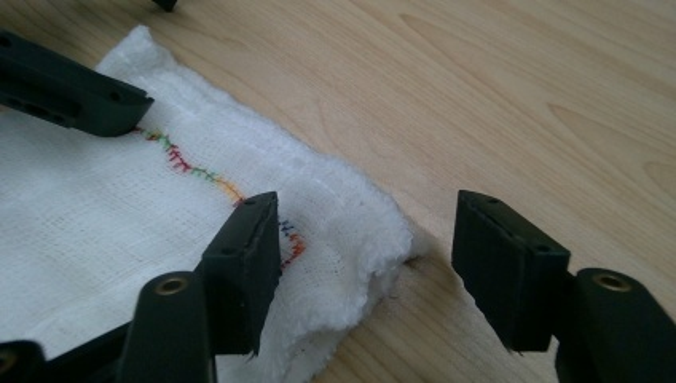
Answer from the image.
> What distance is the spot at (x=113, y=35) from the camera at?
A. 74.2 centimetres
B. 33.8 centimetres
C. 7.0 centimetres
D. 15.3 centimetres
D
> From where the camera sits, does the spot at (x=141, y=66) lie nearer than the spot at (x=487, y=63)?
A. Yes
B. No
A
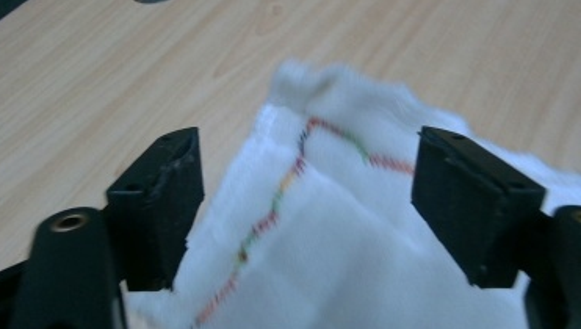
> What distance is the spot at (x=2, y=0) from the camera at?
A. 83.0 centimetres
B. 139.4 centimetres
B
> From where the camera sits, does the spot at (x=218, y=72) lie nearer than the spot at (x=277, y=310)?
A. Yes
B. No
B
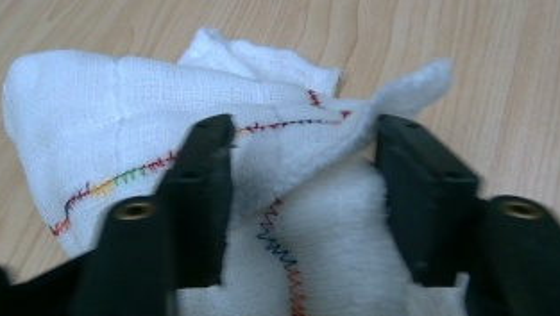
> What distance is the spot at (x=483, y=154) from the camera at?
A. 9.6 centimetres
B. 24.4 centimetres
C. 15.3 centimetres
C
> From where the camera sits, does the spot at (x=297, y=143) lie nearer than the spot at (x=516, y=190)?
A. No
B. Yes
B
